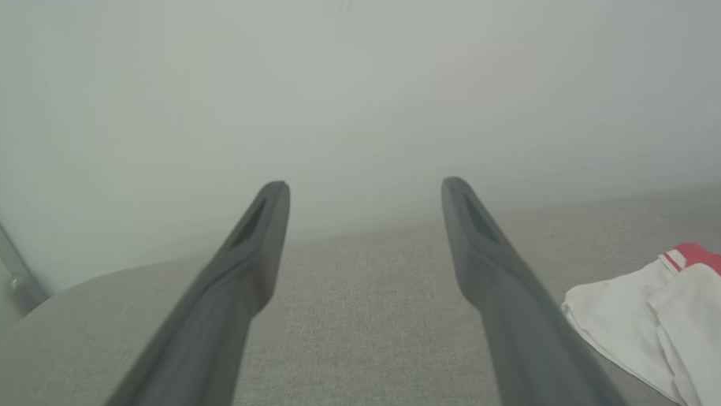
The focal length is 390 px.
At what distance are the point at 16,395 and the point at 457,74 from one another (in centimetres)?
59.8

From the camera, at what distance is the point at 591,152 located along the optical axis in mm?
610

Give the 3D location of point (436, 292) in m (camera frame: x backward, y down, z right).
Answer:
(-0.352, 0.080, 0.068)

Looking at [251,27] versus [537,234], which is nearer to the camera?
[537,234]

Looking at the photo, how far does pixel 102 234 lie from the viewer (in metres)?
0.699

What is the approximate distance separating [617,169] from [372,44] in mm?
464

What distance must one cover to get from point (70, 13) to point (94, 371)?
483 millimetres

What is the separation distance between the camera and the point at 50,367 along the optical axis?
1.171 ft

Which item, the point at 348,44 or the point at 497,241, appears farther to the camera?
the point at 348,44

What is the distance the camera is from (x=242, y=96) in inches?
22.77

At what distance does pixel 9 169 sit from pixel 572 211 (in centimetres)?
85.3

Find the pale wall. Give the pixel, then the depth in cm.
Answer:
(386, 35), 53.1 cm

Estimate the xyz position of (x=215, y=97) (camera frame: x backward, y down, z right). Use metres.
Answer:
(-0.579, -0.160, -0.218)

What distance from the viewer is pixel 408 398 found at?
0.880 ft

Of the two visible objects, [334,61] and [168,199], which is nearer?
[334,61]

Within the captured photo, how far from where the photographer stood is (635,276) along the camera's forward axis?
32.1 cm

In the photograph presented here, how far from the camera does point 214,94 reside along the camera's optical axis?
1.896ft

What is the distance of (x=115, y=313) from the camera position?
0.414m

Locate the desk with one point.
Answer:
[354, 333]
